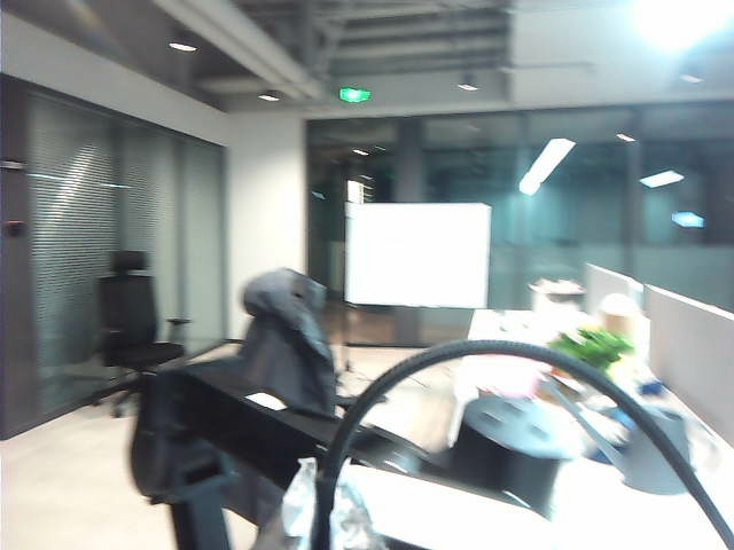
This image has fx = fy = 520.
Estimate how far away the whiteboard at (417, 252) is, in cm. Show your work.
True size ≈ 57.0 cm
Edges: (416, 306), (418, 203)
Size in the image = √((418 − 416)² + (306 − 203)²) = 103 px
Depth = focal length × true size / size in the image = 520 × 57.0 / 103 = 287.8 cm
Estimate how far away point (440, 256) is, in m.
2.86
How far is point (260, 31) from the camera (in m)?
3.34
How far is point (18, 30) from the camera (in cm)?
286.6
